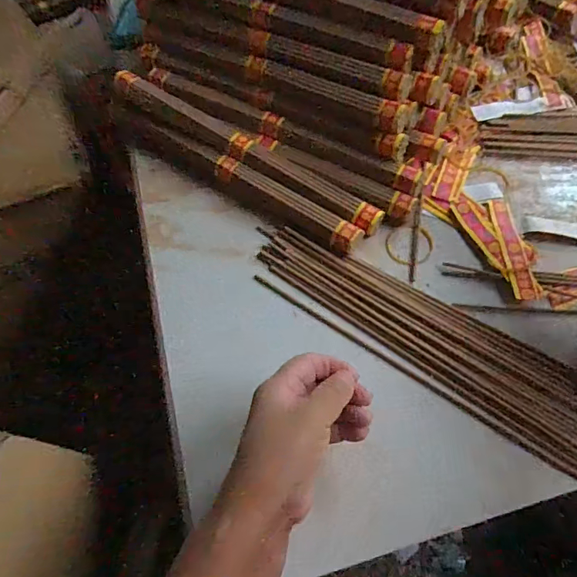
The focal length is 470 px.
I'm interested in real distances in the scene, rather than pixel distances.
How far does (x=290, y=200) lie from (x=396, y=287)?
0.131 m

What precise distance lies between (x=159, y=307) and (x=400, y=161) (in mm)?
258

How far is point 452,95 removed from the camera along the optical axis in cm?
47.1

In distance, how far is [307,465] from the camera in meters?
0.270

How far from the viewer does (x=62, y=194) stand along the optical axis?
0.616 metres

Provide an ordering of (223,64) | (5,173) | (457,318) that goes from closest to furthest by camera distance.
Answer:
(457,318) → (223,64) → (5,173)

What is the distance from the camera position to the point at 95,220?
64.5 cm

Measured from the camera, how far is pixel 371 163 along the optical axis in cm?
45.4

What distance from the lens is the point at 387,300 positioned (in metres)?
0.413

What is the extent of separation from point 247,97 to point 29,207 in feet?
0.997

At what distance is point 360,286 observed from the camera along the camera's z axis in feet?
1.378

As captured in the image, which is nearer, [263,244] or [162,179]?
[263,244]

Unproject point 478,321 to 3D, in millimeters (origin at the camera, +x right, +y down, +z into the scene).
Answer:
(162, 28, 394)

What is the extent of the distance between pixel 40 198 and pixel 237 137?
0.284 metres

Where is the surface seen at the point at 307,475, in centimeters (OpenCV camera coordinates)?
(1.1, 10.8, 27.0)

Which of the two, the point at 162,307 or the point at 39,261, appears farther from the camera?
the point at 39,261

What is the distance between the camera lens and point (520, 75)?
53.3cm

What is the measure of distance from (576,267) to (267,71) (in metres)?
0.346

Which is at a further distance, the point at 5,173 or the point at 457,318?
the point at 5,173

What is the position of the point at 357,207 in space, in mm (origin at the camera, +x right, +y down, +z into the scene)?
(64, -75, 439)

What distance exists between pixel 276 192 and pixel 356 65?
0.451 feet

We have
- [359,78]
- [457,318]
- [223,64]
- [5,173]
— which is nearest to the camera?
[457,318]

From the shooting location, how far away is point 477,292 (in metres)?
0.409
